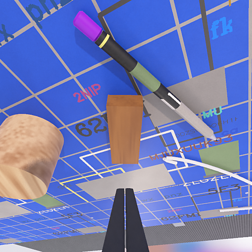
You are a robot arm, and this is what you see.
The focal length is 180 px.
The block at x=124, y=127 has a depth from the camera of 122 mm.
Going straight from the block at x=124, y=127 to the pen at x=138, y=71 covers 40 mm.
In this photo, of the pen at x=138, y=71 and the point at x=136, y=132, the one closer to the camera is the pen at x=138, y=71.
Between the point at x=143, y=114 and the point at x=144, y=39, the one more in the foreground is the point at x=144, y=39.
